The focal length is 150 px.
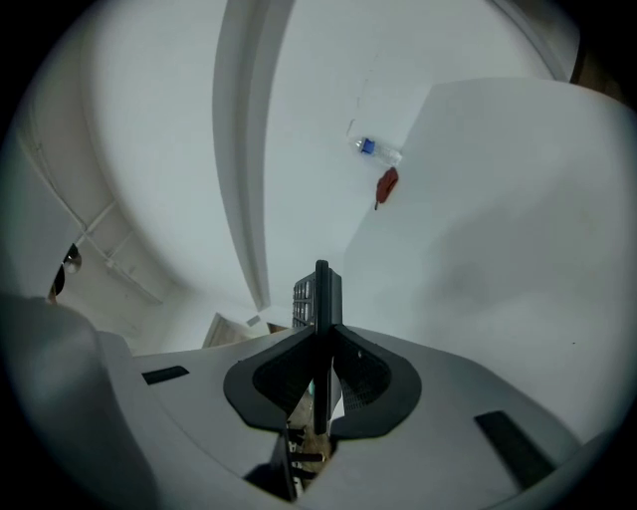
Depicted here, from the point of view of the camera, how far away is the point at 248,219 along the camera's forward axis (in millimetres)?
818

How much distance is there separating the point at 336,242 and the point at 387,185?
44.3 cm

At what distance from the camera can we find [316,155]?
54.6cm

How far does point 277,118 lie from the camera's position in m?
0.443

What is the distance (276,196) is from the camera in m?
0.710

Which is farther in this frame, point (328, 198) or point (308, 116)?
point (328, 198)

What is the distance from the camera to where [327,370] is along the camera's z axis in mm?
94

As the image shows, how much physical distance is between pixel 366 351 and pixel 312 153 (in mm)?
656

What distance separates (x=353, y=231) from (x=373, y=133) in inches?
18.85

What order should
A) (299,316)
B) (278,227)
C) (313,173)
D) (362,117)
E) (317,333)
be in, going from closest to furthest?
1. (317,333)
2. (299,316)
3. (362,117)
4. (313,173)
5. (278,227)

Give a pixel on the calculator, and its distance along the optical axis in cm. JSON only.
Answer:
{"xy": [318, 294], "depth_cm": 10.9}

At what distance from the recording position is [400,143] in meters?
0.454

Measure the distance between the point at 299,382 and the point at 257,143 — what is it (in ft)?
2.441

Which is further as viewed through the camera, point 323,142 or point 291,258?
point 291,258

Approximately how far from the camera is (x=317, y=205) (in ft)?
2.371

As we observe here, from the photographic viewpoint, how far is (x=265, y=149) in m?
0.541

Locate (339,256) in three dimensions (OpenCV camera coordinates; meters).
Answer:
(0.131, 0.021, 0.957)

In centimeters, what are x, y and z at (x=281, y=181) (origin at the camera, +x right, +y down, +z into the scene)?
(-17.8, -33.2, 64.8)
